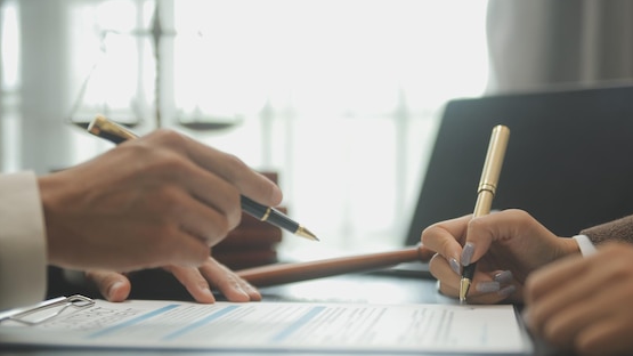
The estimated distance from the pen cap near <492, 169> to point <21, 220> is 33 centimeters.
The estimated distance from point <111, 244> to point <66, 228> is 3 centimeters.
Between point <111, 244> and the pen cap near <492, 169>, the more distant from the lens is the pen cap near <492, 169>.
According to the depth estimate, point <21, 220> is 54 centimeters from the camera.
